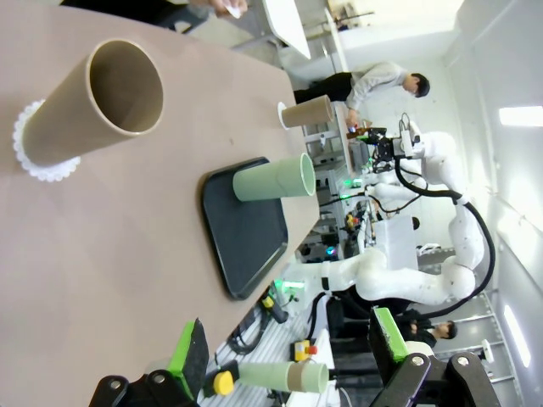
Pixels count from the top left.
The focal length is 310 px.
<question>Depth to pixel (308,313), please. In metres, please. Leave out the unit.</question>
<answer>1.370</answer>
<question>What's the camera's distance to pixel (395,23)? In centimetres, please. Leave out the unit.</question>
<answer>316.2</answer>
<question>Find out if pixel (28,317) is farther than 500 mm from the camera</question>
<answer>nope</answer>
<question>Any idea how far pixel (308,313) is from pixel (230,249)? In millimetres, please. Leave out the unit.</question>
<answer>901</answer>
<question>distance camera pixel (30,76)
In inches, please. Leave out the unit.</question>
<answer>10.1</answer>
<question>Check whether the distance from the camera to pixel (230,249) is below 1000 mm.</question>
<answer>yep</answer>
